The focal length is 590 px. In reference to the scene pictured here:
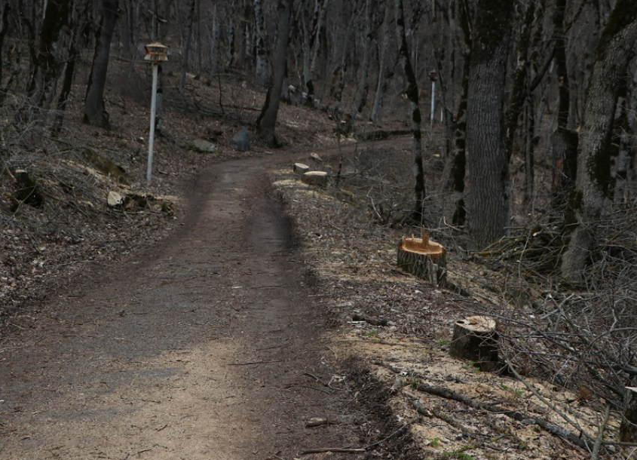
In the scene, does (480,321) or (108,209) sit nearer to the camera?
(480,321)

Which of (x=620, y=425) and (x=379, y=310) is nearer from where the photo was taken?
(x=620, y=425)

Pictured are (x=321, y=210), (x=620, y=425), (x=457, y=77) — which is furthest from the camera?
(x=457, y=77)

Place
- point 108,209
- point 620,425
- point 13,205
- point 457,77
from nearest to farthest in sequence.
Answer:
point 620,425 → point 13,205 → point 108,209 → point 457,77

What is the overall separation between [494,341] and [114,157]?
48.2 feet

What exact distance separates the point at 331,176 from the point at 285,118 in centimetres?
1346

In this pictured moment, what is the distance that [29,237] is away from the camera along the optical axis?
9.61 metres

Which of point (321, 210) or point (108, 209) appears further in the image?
point (321, 210)

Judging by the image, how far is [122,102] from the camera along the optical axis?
83.0 ft

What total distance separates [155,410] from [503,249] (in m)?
7.70

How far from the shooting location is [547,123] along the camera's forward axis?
3852 cm

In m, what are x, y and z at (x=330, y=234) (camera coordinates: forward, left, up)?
(11.97, -0.24, -0.08)

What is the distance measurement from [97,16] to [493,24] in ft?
66.1

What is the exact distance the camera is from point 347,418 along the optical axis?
4737 mm

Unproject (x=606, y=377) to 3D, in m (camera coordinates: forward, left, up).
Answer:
(5.04, -2.44, -1.25)

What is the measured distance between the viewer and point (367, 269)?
9258mm

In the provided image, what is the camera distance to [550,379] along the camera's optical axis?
540 centimetres

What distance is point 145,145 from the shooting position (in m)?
20.5

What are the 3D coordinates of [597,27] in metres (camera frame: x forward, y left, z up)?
(16.39, -7.69, 5.58)

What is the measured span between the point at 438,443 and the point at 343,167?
65.1 feet

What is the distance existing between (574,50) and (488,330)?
26.1 meters

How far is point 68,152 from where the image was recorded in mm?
13913

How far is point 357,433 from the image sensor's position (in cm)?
449
